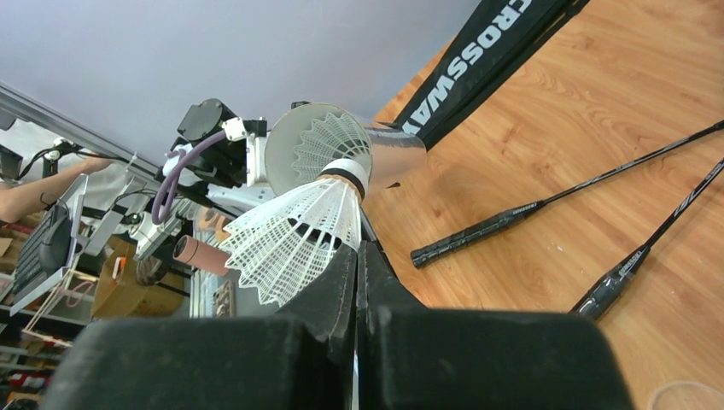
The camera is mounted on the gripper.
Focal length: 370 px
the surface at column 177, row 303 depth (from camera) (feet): 9.3
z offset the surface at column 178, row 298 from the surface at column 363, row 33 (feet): 6.5
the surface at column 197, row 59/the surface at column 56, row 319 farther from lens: surface at column 56, row 319
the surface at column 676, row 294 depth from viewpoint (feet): 1.2
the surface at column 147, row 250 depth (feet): 4.7
